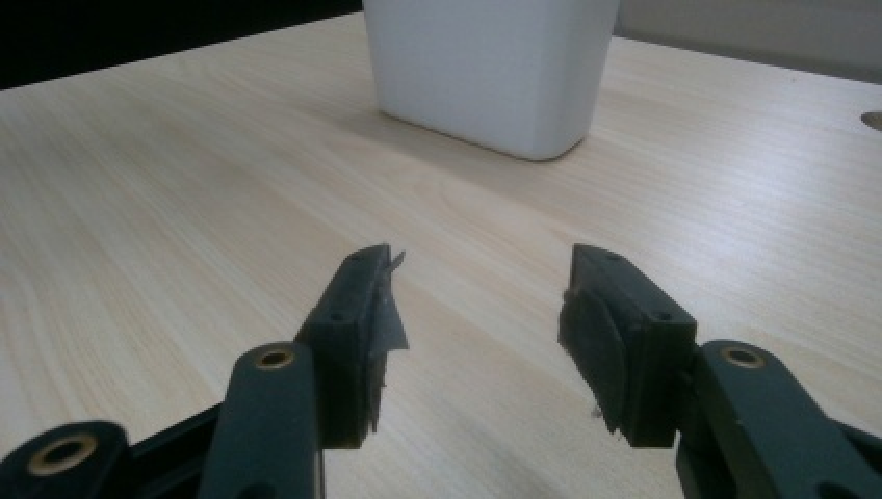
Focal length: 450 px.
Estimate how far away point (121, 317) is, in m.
0.176
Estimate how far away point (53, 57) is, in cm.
44.7
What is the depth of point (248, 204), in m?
0.236
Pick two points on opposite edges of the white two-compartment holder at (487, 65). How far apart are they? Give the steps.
Real span ≈ 14.1 cm
Edges: (375, 80), (600, 80)
Span in pixels = 600 - 375 = 225 px
